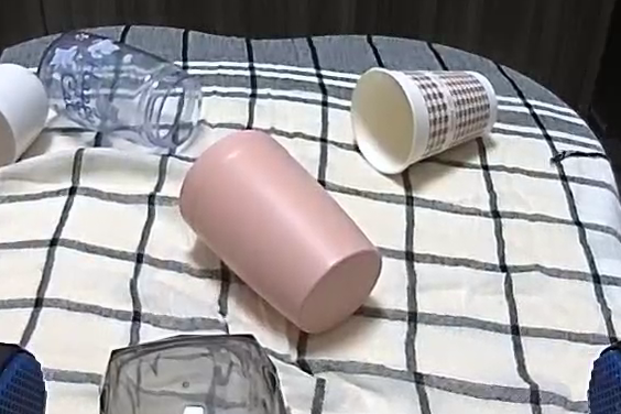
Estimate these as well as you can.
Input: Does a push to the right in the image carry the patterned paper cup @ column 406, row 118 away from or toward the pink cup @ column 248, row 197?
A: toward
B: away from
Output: B
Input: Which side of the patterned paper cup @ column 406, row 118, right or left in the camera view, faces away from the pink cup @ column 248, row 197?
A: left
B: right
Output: B
